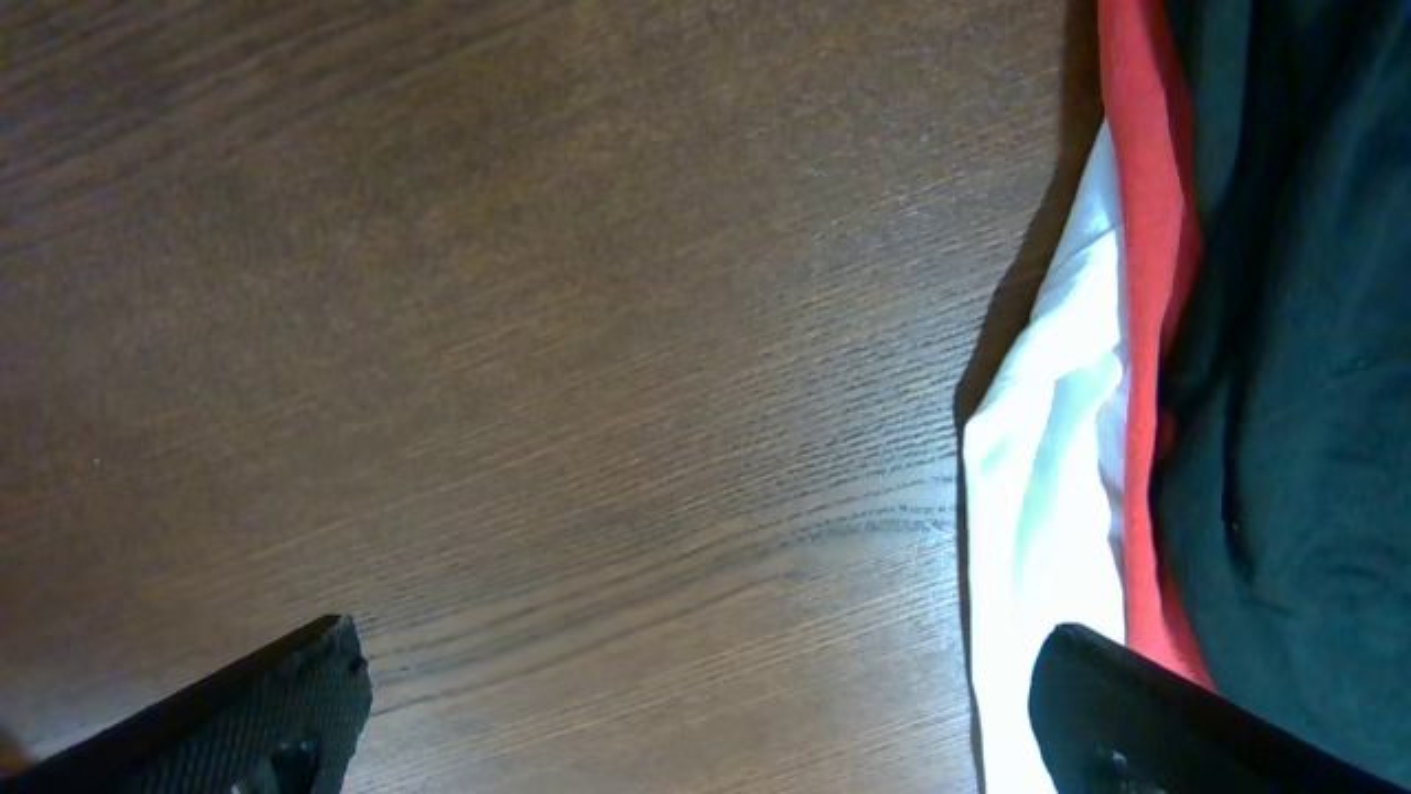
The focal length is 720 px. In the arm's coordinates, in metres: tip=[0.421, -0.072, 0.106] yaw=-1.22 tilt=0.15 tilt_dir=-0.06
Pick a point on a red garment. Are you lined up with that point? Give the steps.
Red garment: at (1143, 84)
Where the gripper would land: (677, 395)
Gap right in the picture ≈ 0.114 m
Gap up in the picture ≈ 0.084 m
Picture right, in the arm's axes = (cos(yaw), sin(yaw)) = (cos(-1.22), sin(-1.22)) = (0.344, -0.939)
Picture up, in the arm's axes = (-sin(yaw), cos(yaw)) = (0.939, 0.344)
Move = gap right * picture right + gap up * picture up = 0.114 * (0.344, -0.939) + 0.084 * (0.939, 0.344) = (0.118, -0.078) m
Target = tip + move = (0.421, -0.072) + (0.118, -0.078) = (0.539, -0.150) m
Distance to move = sqrt(0.118^2 + (-0.078)^2) = 0.141 m
Lined up (within 0.02 m)? 0.141 >= 0.02, so no
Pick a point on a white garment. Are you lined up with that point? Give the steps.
White garment: at (1046, 428)
Where the gripper would land: (677, 395)
Gap right in the picture ≈ 0.109 m
Gap up in the picture ≈ -0.010 m
Picture right, in the arm's axes = (cos(yaw), sin(yaw)) = (cos(-1.22), sin(-1.22)) = (0.344, -0.939)
Picture up, in the arm's axes = (-sin(yaw), cos(yaw)) = (0.939, 0.344)
Move = gap right * picture right + gap up * picture up = 0.109 * (0.344, -0.939) + (-0.010) * (0.939, 0.344) = (0.028, -0.106) m
Target = tip + move = (0.421, -0.072) + (0.028, -0.106) = (0.449, -0.178) m
Distance to move = sqrt(0.028^2 + (-0.106)^2) = 0.110 m
Lined up (within 0.02 m)? 0.110 >= 0.02, so no
